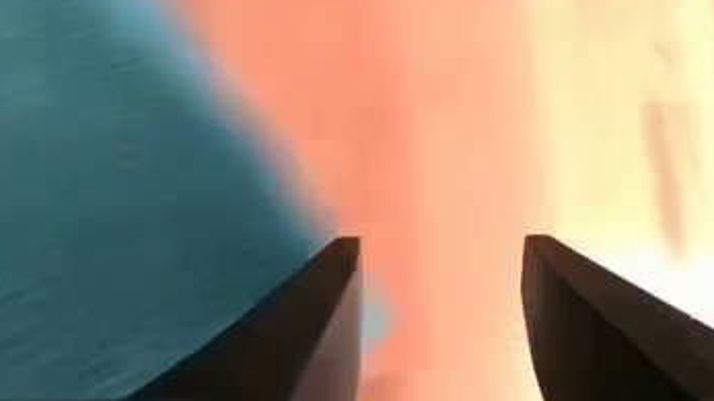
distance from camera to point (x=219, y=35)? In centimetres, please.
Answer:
Approximately 13.6 centimetres.
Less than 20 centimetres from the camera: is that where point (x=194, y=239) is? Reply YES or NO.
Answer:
YES.
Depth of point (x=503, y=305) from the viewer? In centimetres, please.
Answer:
Approximately 16.6 centimetres.
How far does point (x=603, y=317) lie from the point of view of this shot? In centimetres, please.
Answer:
Approximately 7.5 centimetres.
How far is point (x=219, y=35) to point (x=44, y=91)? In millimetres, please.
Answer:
Approximately 35 millimetres.
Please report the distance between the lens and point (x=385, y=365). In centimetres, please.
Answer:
Approximately 14.7 centimetres.
